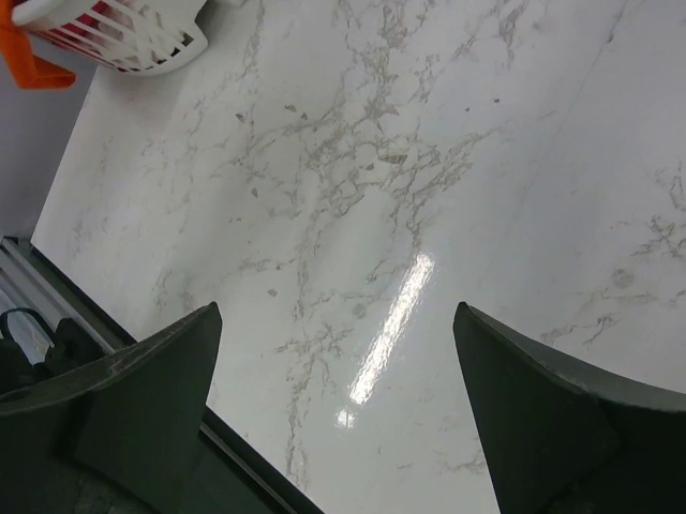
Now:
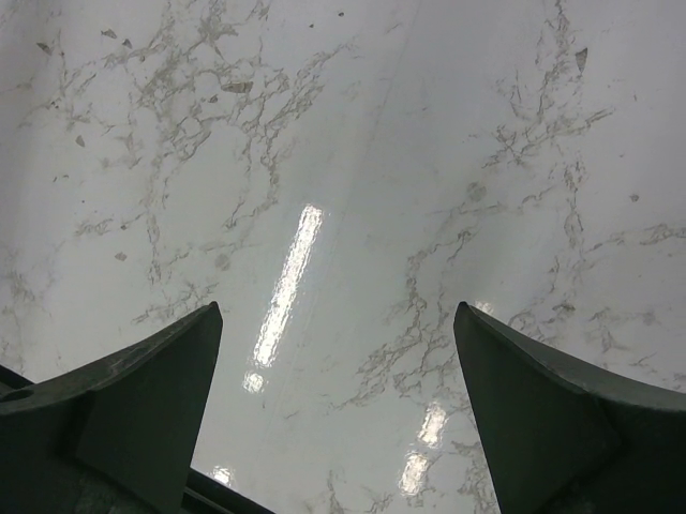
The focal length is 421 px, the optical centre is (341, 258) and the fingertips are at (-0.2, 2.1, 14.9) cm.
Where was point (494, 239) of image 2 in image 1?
[639, 330]
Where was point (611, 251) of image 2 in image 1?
out of view
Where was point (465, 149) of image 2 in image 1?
[614, 235]
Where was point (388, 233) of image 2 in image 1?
[522, 308]
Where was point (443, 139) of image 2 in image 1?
[590, 223]
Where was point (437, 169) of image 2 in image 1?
[581, 252]
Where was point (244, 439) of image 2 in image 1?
[357, 480]
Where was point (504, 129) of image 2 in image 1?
[660, 219]
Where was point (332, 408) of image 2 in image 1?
[446, 469]
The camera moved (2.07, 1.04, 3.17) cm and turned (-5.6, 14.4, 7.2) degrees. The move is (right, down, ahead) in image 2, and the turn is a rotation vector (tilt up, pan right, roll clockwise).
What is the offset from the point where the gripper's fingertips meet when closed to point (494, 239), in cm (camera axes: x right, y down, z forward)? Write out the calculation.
Match in image 1: (639, 330)
Lens distortion: small
With the camera's turn undone = (639, 330) rotated by (5.6, -14.4, -7.2) degrees = (504, 255)
Disparity in y = 255 - 239 = 16 px
Pixels from centre = 255 - 258 = -3 px
Depth = (focal length · move down - pixels from centre · move ahead) / disparity = (421 · 1.04 - (-3) · 3.17) / 16 = (437.84 - (-9.51)) / 16 = 447.35 / 16 = 28.0 cm
Right of the camera = (x - centre x) · depth / focal length = (494 - 341) · 28.0 / 421 = 10.2 cm
Down from the camera = (y - centre y) · depth / focal length = (239 - 258) · 28.0 / 421 = -1.3 cm
Offset = (right, down, depth) - fingertips = (10.2, -1.3, 28.0) - (-0.2, 2.1, 14.9) = (10.4, -3.4, 13.1) cm
Would the fingertips close on that exact spot? no
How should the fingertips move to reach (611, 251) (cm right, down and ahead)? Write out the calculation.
Match in image 1: out of view, so can't triangulate
Depth ≈ 26.7 cm
Right of the camera ≈ 17.4 cm
Down from the camera ≈ -0.4 cm
Offset = (right, down, depth) - fingertips = (17.4, -0.4, 26.7) - (-0.2, 2.1, 14.9) = (17.6, -2.5, 11.8) cm
Would the fingertips close on that exact spot? no
